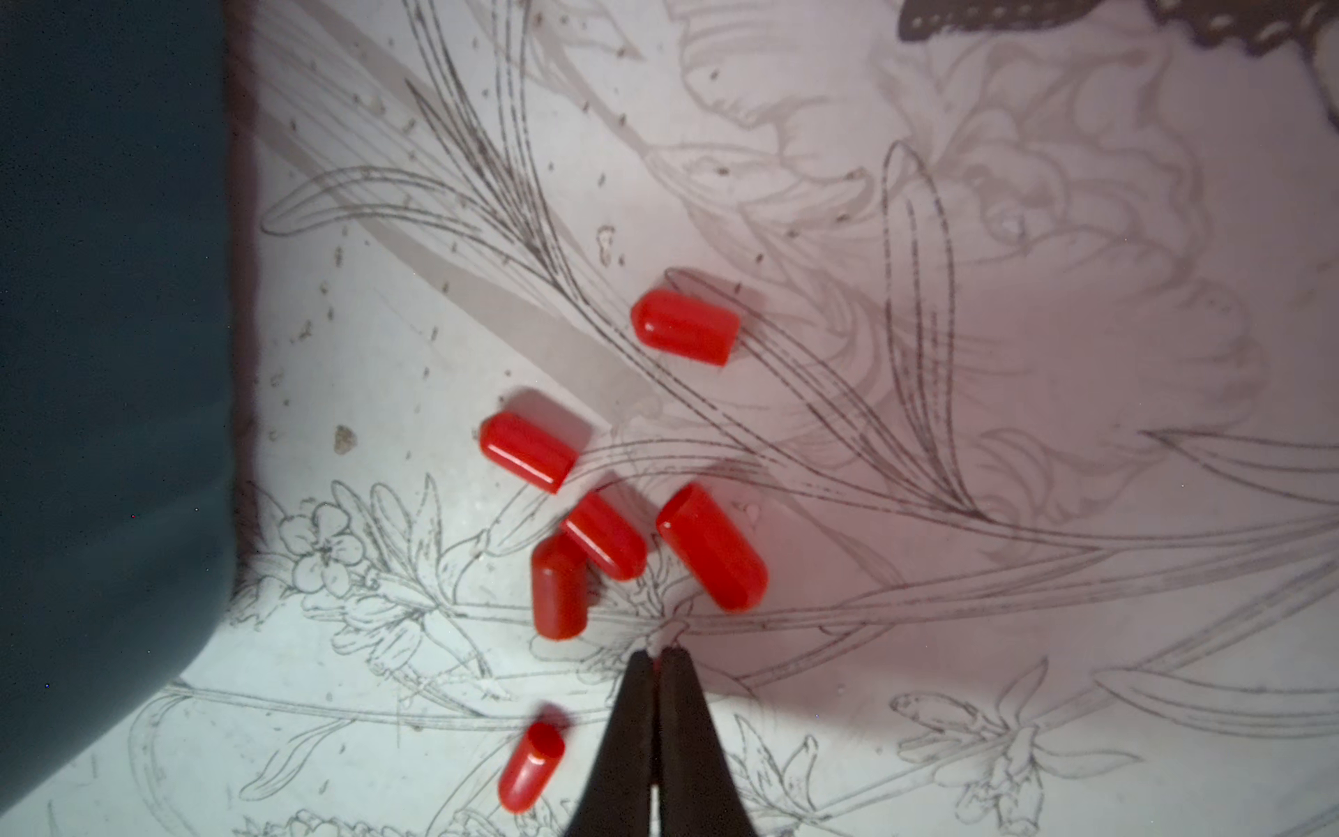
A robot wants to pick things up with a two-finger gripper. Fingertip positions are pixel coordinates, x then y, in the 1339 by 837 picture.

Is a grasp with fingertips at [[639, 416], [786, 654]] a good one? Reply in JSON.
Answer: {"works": true}

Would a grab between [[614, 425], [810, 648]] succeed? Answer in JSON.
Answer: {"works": true}

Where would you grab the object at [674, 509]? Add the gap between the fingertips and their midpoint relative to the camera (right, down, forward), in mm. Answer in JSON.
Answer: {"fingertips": [[653, 412], [763, 658]], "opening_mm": 53, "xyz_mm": [10, 24, 93]}

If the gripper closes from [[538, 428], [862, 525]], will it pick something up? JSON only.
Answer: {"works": false, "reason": "misses"}

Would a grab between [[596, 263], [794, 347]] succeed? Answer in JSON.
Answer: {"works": true}

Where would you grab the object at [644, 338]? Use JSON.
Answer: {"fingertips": [[660, 414], [714, 228]]}

